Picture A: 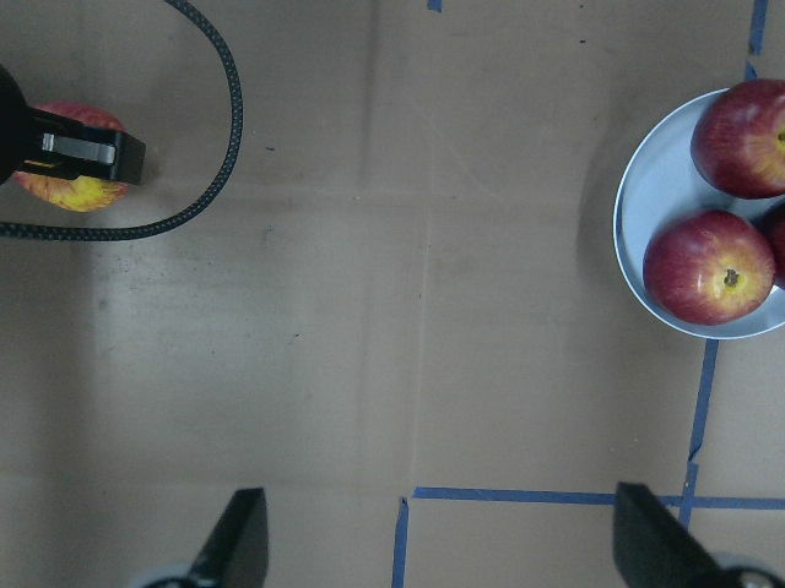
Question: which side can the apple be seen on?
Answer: right

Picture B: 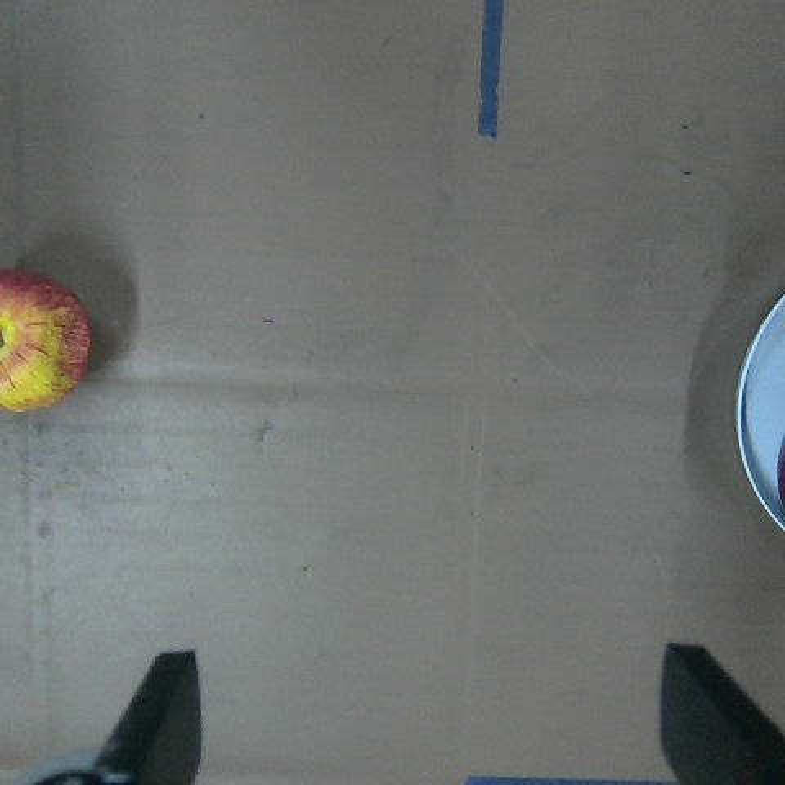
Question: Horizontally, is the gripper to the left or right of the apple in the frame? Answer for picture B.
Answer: right

